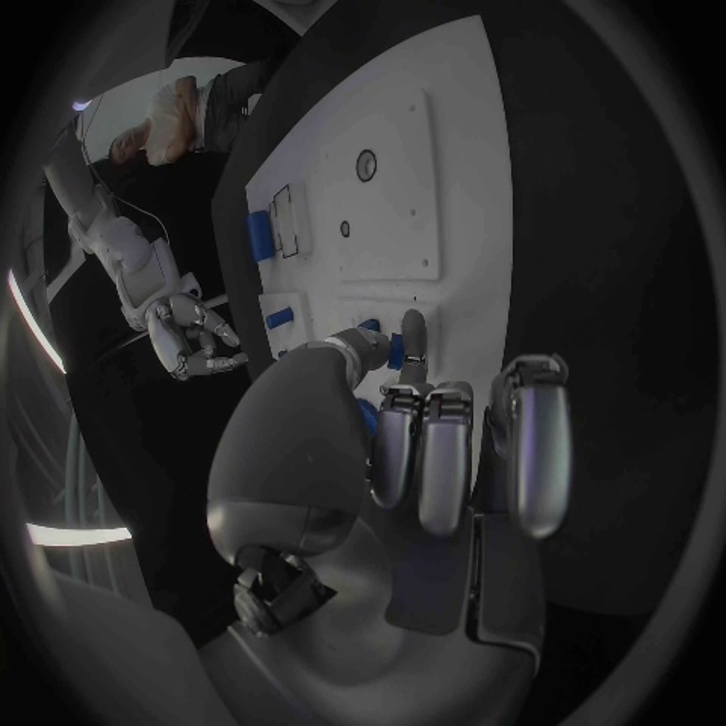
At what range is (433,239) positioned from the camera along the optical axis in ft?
0.41

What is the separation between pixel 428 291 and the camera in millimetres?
150

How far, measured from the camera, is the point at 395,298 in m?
0.17

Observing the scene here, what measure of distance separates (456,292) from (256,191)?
32.9 cm

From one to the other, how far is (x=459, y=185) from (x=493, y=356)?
9.8 centimetres

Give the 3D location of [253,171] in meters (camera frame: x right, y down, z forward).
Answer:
(-0.192, -0.267, 0.261)

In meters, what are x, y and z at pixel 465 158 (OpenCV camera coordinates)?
(0.064, -0.106, 0.096)

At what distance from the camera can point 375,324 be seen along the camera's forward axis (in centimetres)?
18.0

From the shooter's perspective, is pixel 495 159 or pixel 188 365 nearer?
pixel 495 159

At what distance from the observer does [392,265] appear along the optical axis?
0.15 m

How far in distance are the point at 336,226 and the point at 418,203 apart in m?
0.09

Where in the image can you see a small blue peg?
(395, 350)

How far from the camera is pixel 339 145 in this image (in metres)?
0.14

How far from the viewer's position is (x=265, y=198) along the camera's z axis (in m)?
0.25

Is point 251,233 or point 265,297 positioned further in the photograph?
point 265,297

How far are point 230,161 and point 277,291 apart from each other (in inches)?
12.21

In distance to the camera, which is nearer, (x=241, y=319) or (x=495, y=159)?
(x=495, y=159)

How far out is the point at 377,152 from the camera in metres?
0.12
